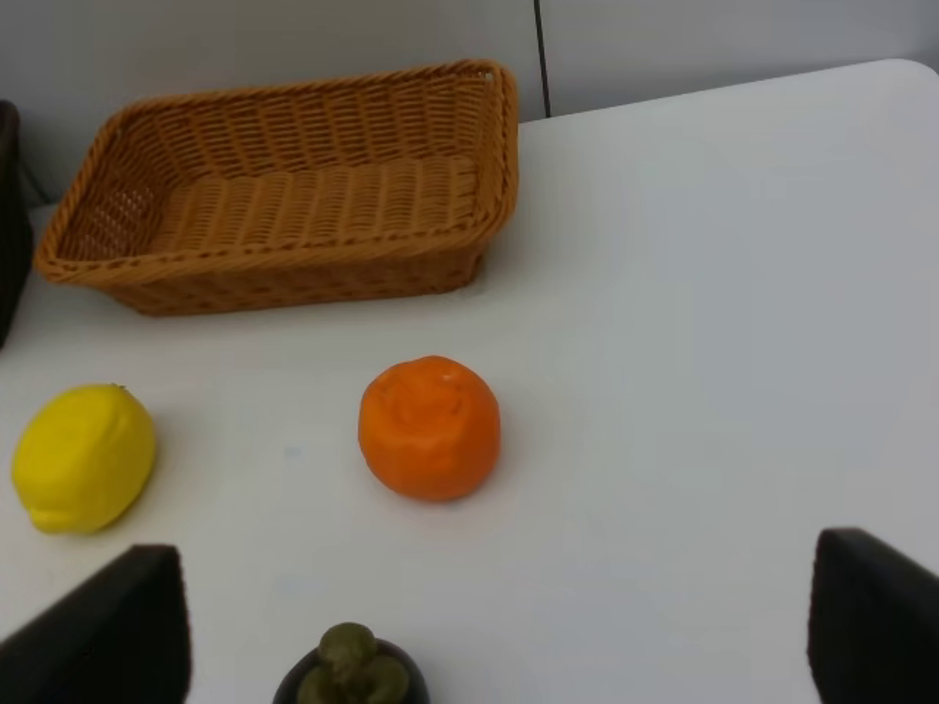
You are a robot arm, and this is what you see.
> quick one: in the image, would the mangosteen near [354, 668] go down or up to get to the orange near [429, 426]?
up
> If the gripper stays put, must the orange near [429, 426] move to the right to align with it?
yep
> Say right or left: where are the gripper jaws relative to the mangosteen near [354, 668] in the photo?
right
